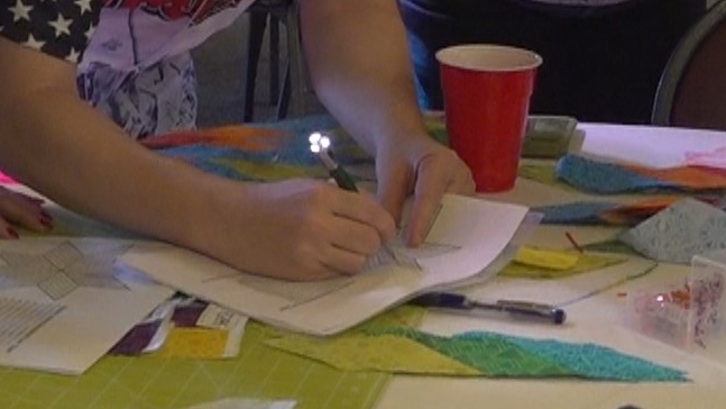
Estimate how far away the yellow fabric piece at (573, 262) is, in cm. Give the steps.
Opposite edges: (512, 257), (620, 263)
True span ≈ 9.2 cm
Span in pixels = √((620 − 512)² + (263 − 257)²) = 108 px
Focal length ≈ 1920 px
Distance = focal length × true span / span in pixels = 1920 × 9.2 / 108 = 163.6 cm
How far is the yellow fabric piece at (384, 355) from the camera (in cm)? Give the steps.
Opposite edges: (264, 343), (478, 373)
True span ≈ 16.0 cm
Span in pixels = √((478 − 264)² + (373 − 343)²) = 216 px
Distance = focal length × true span / span in pixels = 1920 × 16.0 / 216 = 142.2 cm
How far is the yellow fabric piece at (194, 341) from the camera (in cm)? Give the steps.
Opposite edges: (162, 346), (232, 349)
True span ≈ 5.2 cm
Span in pixels = √((232 − 162)² + (349 − 346)²) = 70 px
Distance = focal length × true span / span in pixels = 1920 × 5.2 / 70 = 142.6 cm
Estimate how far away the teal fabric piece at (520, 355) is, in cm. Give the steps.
Opposite edges: (388, 330), (687, 377)
True span ≈ 22.5 cm
Span in pixels = √((687 − 388)² + (377 − 330)²) = 303 px
Distance = focal length × true span / span in pixels = 1920 × 22.5 / 303 = 142.6 cm
